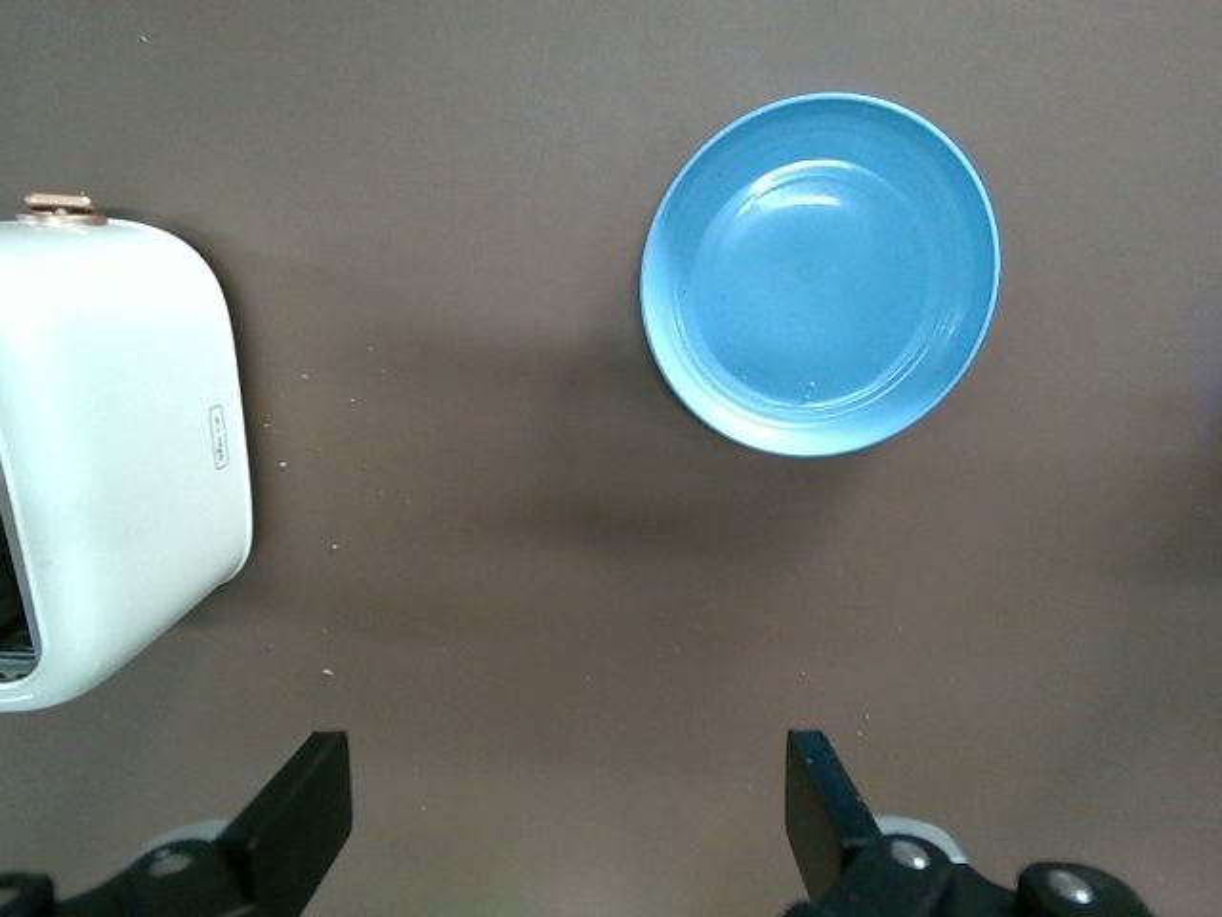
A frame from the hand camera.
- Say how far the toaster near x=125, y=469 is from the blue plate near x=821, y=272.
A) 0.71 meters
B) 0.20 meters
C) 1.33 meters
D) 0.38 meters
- D) 0.38 meters
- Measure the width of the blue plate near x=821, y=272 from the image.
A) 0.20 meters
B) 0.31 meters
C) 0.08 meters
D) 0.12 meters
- A) 0.20 meters
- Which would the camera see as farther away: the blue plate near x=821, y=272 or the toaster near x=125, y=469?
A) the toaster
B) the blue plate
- B) the blue plate
